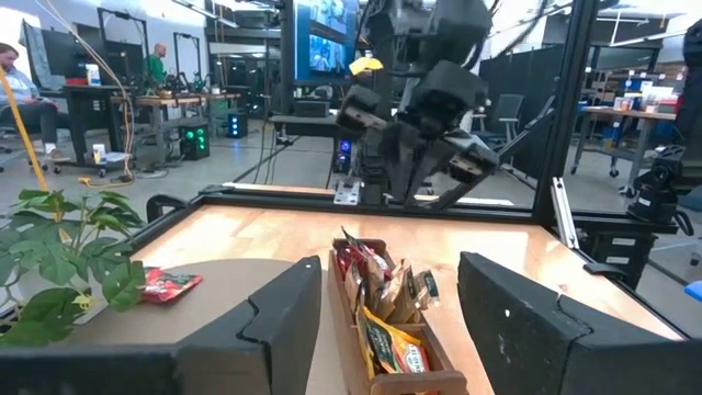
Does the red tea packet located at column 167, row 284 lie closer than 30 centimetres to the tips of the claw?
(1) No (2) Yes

(1)

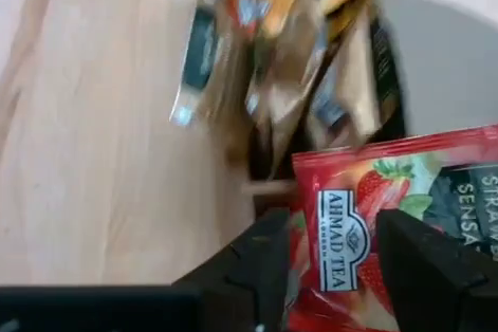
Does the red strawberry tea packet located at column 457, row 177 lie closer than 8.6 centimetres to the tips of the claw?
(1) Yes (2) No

(1)

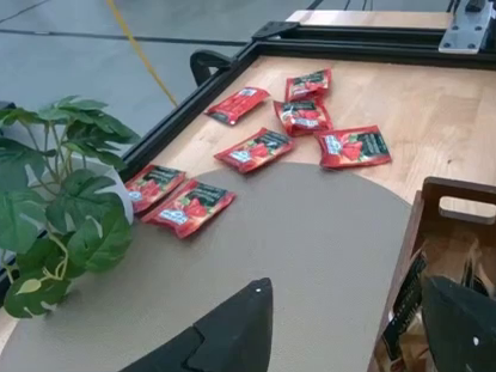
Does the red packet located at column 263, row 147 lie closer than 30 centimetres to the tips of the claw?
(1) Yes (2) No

(2)

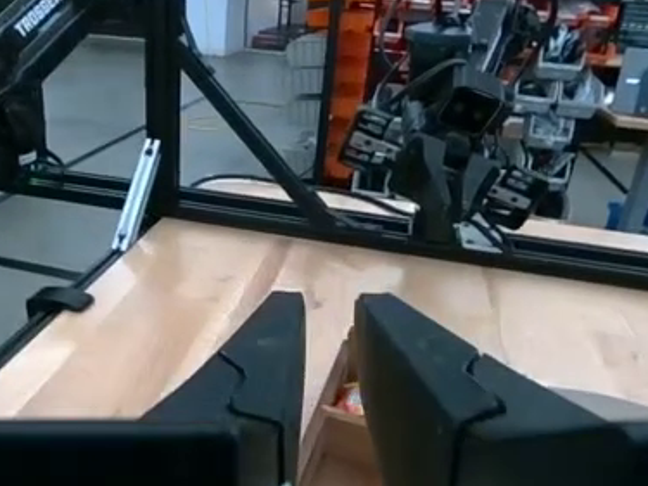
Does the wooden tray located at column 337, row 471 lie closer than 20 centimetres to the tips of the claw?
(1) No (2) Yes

(1)

